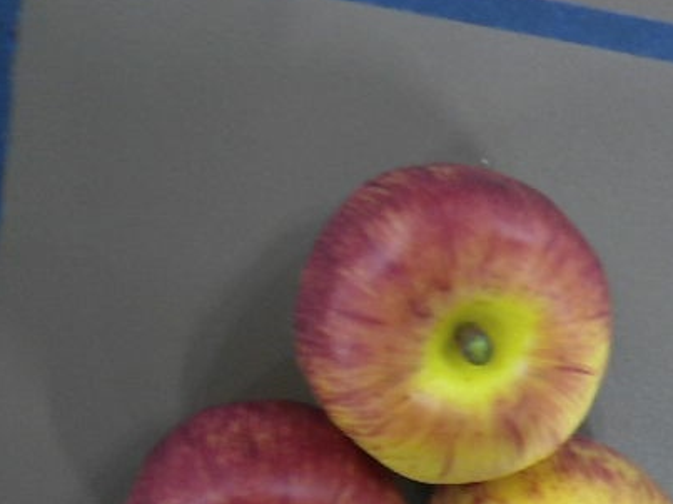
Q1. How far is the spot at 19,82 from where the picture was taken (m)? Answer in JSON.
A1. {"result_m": 0.198}

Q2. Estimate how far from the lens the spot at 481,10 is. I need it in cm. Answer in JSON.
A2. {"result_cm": 20.1}

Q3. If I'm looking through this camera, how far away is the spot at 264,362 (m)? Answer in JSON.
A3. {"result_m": 0.211}

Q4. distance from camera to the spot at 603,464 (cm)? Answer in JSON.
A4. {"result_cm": 17.4}

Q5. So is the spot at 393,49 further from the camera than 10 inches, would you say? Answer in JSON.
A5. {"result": false}

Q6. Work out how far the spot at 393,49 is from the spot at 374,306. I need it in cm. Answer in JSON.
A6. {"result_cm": 8.1}

